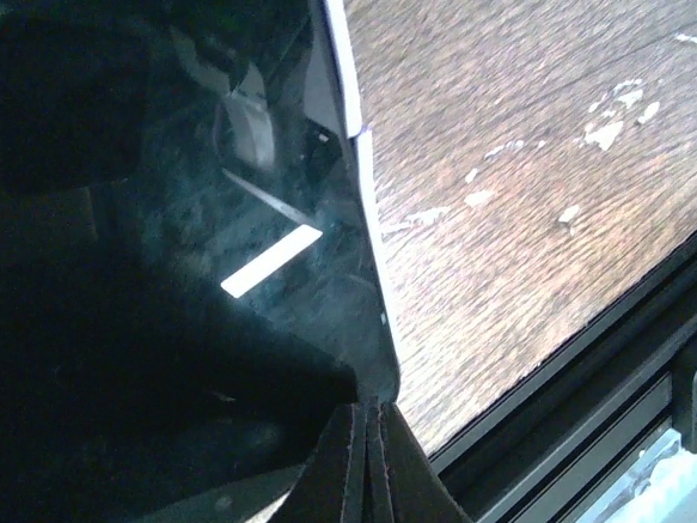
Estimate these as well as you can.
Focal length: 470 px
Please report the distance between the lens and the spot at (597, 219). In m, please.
0.145 m

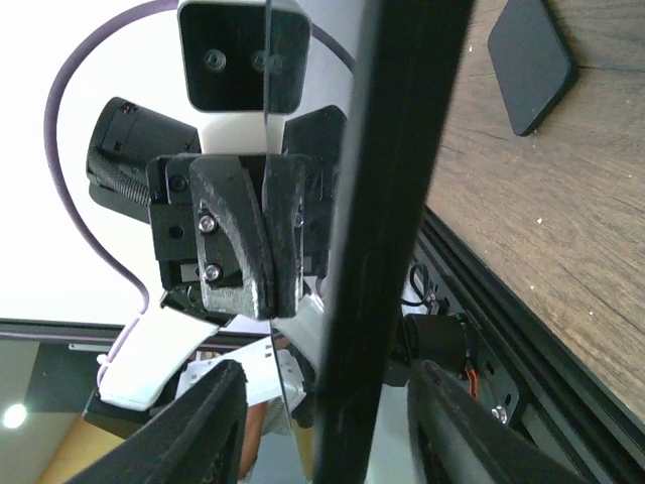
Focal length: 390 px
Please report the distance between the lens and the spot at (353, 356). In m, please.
0.070 m

